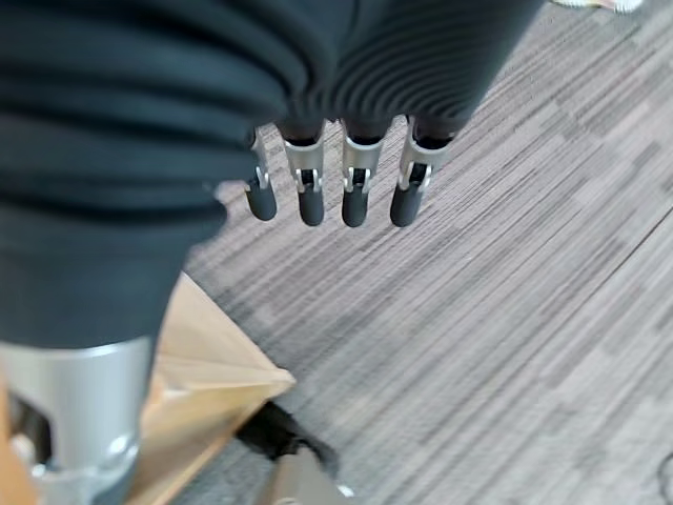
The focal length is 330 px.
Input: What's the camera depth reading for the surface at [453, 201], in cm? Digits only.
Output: 71
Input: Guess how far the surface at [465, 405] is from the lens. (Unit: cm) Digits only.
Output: 59
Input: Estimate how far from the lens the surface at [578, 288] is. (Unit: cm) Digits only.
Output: 65
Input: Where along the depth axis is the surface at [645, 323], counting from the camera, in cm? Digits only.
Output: 63
